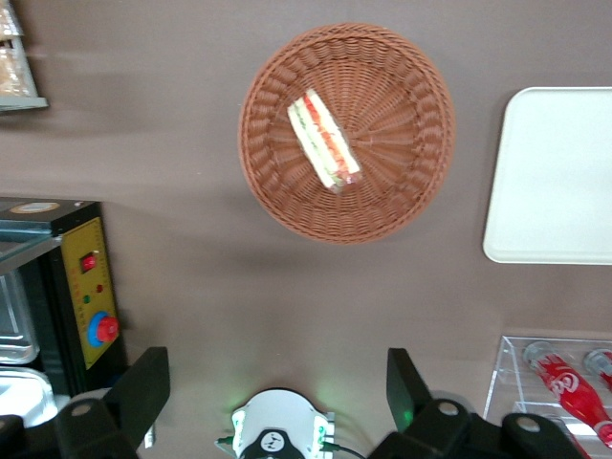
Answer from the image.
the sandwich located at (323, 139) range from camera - 18 in
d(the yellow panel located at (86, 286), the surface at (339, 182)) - 17 in
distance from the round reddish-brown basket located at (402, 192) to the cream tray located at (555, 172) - 9 in
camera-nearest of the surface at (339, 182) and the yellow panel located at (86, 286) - The surface at (339, 182)
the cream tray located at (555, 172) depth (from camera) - 22 in
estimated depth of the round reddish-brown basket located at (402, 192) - 22 in
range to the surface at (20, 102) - 21 in
